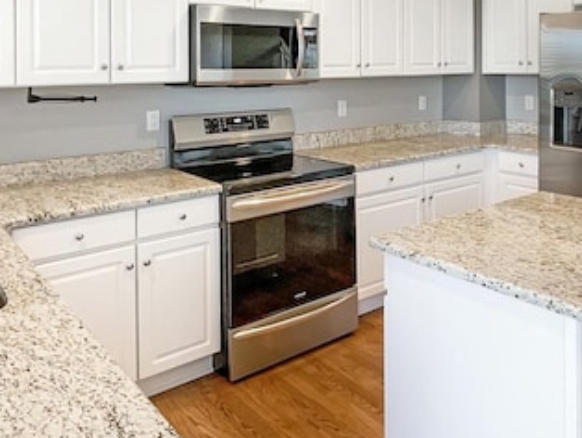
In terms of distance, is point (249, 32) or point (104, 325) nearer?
point (104, 325)

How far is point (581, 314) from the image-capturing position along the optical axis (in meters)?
1.44

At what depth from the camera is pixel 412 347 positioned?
1.99m

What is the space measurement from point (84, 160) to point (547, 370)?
2484 mm

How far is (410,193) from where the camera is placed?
13.0 feet

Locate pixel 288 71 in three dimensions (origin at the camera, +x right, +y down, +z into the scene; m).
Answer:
(-0.01, -0.81, 3.57)

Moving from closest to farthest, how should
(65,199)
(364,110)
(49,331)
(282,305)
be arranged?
(49,331) → (65,199) → (282,305) → (364,110)

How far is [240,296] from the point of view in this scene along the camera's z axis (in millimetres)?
3178

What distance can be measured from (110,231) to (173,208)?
30 centimetres

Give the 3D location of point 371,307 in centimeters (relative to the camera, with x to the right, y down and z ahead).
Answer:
(50, 53, 404)

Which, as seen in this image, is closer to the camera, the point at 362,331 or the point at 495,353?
the point at 495,353

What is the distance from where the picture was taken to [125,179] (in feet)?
10.8

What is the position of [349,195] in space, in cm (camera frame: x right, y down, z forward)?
(32, -13, 354)

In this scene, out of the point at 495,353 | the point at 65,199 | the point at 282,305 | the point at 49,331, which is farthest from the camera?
the point at 282,305

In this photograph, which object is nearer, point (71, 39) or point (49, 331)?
point (49, 331)

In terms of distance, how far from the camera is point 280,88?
4.03 metres

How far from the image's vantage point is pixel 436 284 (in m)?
1.88

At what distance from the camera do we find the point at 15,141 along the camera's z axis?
3.17 m

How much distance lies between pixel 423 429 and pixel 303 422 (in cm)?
94

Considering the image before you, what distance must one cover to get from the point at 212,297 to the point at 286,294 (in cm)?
39

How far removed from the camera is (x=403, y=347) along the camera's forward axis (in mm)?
2020

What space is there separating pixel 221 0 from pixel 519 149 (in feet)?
6.98

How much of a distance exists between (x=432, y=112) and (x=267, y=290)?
7.78 feet
